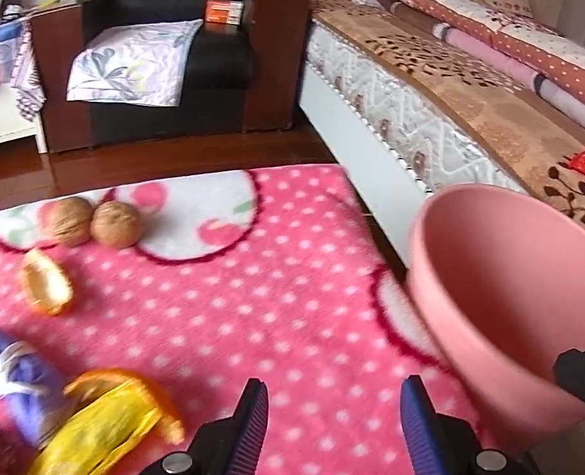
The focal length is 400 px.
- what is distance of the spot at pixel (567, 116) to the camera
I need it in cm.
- 63.5 cm.
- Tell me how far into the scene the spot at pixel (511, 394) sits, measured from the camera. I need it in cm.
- Its depth is about 18.8 cm.
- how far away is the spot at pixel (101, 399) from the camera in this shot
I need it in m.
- It's 0.167 m away.
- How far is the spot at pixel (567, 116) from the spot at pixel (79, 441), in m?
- My estimate is 0.879 m.
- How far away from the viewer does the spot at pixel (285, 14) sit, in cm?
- The camera is 114.7 cm from the spot at pixel (285, 14).
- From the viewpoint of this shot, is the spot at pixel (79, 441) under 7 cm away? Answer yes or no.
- No
